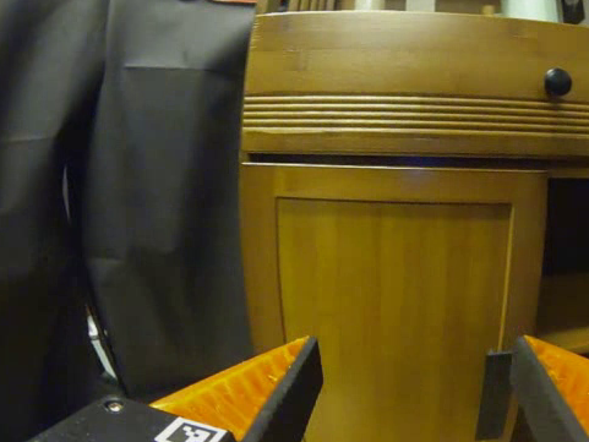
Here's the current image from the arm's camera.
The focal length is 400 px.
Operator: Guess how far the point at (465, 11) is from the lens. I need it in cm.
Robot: It's roughly 56.9cm from the lens.
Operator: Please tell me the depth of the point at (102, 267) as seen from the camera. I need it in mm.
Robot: Around 626mm.
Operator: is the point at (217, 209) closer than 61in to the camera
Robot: yes
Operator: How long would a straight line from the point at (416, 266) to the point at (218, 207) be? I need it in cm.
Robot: Roughly 47.1cm in a straight line.
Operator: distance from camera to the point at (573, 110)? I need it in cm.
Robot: Around 25.4cm.
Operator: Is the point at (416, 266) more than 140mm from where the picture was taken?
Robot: yes
